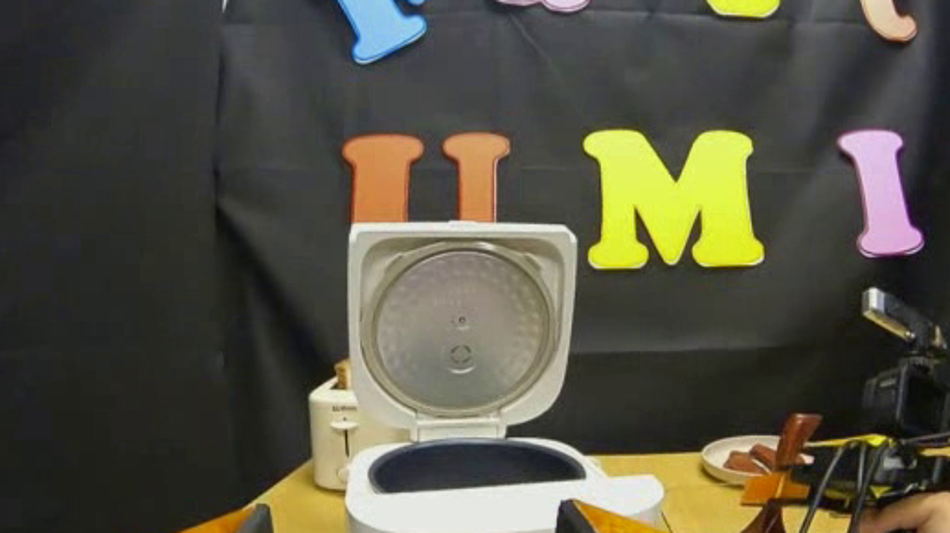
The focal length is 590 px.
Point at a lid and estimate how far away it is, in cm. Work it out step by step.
Pixel: (454, 282)
Edge pixels: (350, 330), (570, 330)
Size in pixels = 570 - 350 = 220 px
Real size ≈ 21.7 cm
Distance from the camera = focal length × real size / size in pixels = 590 × 21.7 / 220 = 58.2 cm
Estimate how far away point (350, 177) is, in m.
1.058
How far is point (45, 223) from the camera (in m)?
0.710
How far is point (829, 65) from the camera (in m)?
0.890
